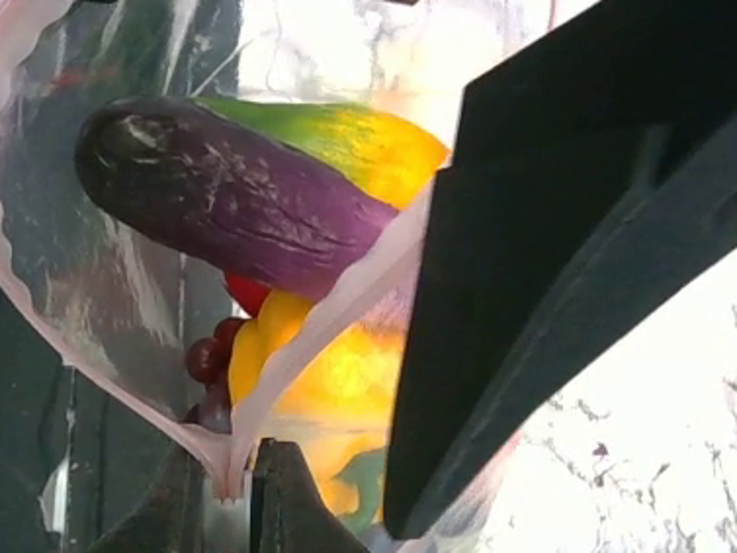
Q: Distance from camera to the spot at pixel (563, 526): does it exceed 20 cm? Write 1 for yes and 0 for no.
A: 1
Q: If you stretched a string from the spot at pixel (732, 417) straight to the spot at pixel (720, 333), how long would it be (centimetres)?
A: They're about 4.9 cm apart.
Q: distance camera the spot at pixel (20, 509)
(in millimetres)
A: The camera is 408 mm from the spot at pixel (20, 509).
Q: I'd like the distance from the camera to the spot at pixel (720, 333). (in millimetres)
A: 465 mm, roughly.
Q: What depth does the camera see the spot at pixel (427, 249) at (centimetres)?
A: Maybe 12.2 cm.
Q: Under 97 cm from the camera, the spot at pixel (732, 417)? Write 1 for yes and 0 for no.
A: 1
